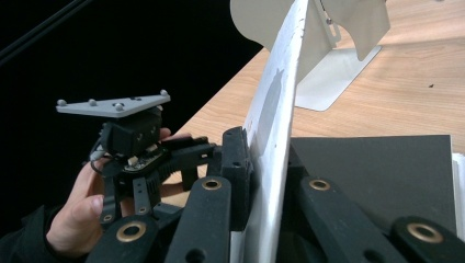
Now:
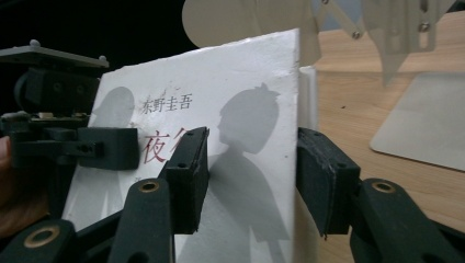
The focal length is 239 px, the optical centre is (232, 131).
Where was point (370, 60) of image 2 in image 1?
[456, 23]
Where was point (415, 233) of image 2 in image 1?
on the gripper
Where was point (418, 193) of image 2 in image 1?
out of view
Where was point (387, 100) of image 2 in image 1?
out of view
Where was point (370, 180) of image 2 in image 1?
on the gripper
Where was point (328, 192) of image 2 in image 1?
on the gripper
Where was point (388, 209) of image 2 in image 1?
on the gripper
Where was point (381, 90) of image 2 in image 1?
out of view
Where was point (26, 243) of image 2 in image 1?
on the gripper
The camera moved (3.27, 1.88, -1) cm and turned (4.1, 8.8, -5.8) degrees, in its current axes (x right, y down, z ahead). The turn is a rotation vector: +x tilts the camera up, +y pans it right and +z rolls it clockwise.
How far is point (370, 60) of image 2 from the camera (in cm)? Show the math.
In image 1: (456, 23)
Lens distortion: small
Corrected for the turn = (456, 23) rotated by (-4.1, -8.8, 5.8) degrees = (398, 72)
Shift in x = 398 - 370 = 28 px
Pixels from centre = 398 - 232 = 166 px
Depth = (focal length · move right - pixels from centre · move ahead) / shift = (239 · 3.27 - 166 · (-1)) / 28 = (781.53 - (-166)) / 28 = 947.53 / 28 = 33.8 cm
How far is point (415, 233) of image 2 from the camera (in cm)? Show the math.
In image 1: it moves with the camera, so can't triangulate
Depth ≈ 5.0 cm
